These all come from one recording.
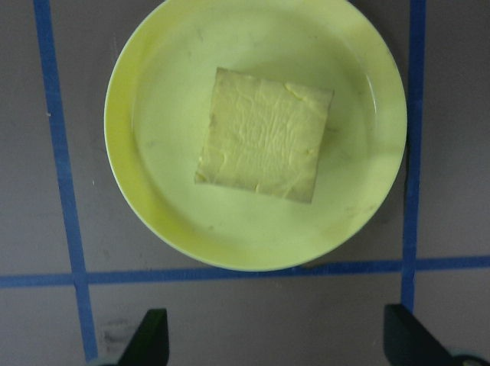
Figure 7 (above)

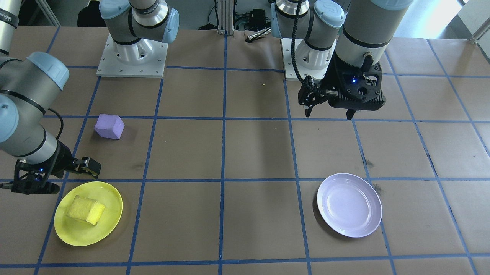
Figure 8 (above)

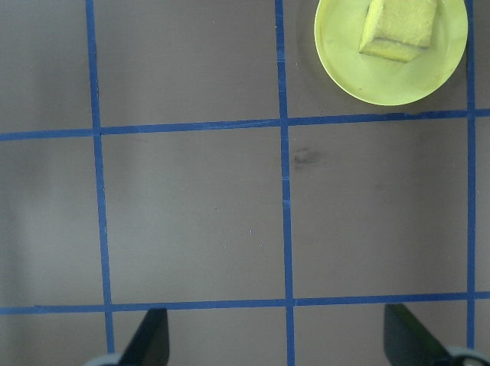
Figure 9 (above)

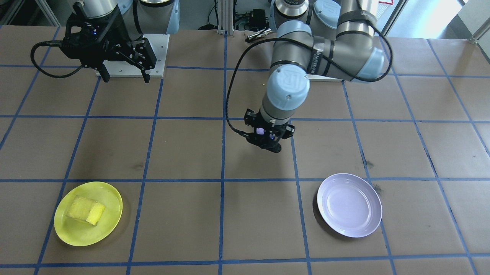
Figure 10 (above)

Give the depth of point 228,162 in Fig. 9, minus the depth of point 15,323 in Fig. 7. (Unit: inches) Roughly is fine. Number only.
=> 8
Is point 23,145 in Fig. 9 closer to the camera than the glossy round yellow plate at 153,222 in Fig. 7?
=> no
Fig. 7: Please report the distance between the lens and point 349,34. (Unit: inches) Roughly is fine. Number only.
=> 8
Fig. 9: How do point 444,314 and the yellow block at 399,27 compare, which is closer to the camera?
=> yellow block at 399,27
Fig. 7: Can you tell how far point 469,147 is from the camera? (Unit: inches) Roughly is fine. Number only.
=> 9
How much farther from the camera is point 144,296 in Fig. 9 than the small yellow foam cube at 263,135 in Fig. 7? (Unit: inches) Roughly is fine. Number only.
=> 12
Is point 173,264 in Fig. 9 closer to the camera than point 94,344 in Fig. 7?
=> no
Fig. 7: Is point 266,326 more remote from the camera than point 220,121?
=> yes
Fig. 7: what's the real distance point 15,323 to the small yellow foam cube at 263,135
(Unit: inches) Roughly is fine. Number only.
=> 9
